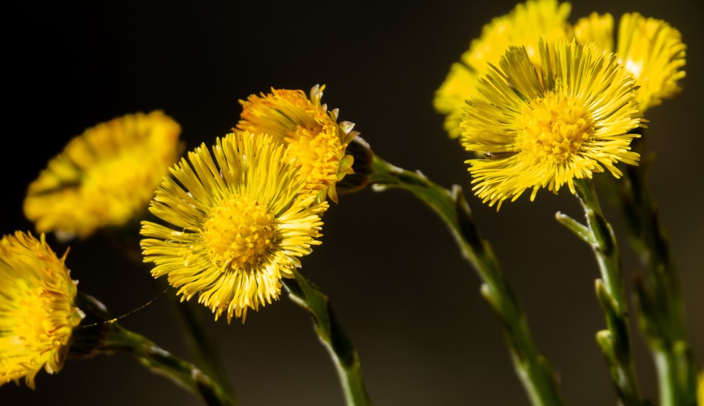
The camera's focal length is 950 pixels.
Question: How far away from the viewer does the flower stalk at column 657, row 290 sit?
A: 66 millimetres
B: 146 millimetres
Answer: B

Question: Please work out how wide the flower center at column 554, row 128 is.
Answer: 10 millimetres

